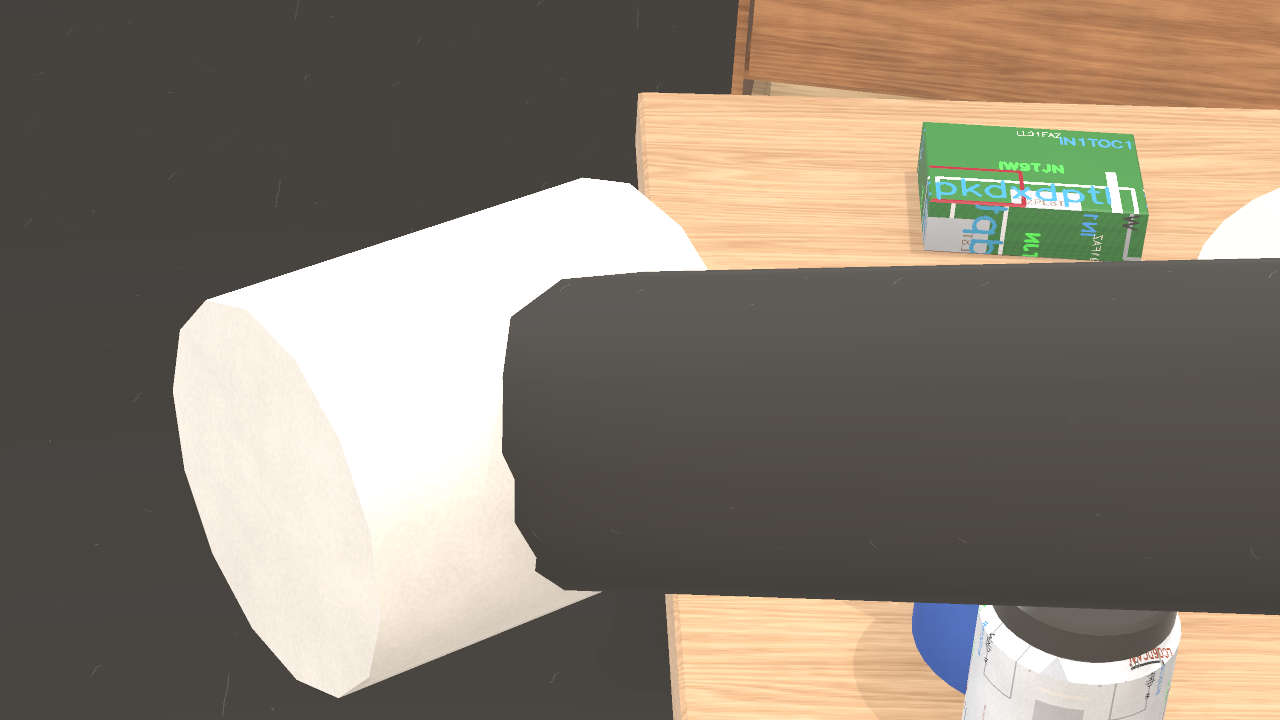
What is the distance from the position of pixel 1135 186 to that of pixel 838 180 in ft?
0.438

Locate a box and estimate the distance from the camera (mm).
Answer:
(1031, 192), 1373 mm

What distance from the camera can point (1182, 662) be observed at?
1.166m

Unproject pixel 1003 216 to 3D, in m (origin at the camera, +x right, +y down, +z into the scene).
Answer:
(0.157, -0.062, 1.367)

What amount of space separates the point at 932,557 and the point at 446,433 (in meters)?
0.081

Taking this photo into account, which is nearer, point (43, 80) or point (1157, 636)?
point (1157, 636)

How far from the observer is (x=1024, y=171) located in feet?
4.549

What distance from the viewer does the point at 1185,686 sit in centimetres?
115.5

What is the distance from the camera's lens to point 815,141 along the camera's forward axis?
1.449m

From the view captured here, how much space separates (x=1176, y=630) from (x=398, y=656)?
546 mm

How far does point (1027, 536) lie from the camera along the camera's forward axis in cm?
47.3

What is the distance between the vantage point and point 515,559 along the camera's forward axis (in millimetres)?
519

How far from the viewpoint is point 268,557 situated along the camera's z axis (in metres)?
0.538

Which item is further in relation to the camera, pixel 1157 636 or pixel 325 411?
pixel 1157 636

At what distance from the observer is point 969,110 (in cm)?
147.8

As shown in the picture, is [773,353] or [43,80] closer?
[773,353]

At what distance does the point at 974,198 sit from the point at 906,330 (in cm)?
89.1

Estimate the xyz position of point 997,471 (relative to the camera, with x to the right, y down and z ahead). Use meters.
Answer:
(0.053, 0.017, 0.471)
